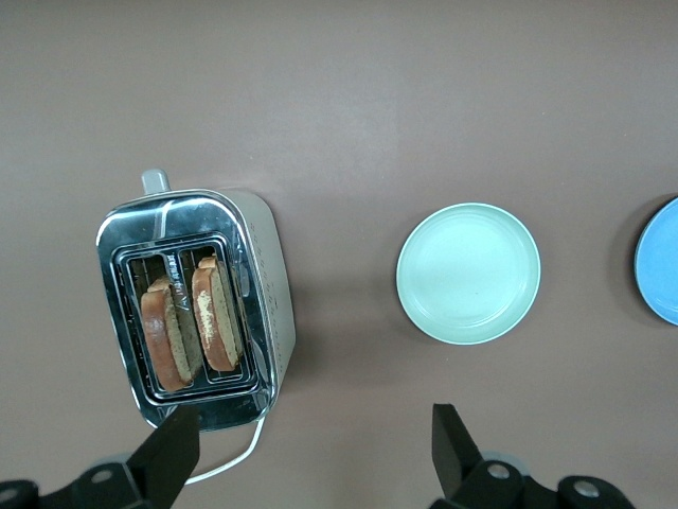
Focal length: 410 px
1. Straight-line distance from the fingertips of the gripper to the toaster: greater than 5 inches?
Yes
2. Advancing 4.2 inches: do the gripper fingertips pass the bread slice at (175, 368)?
No
3. Looking at the picture, are the fingertips to the right or to the left of the bread slice?
Right
4. If the toaster were slid to the bread slice, which way would it move in the image, down or up?
Down
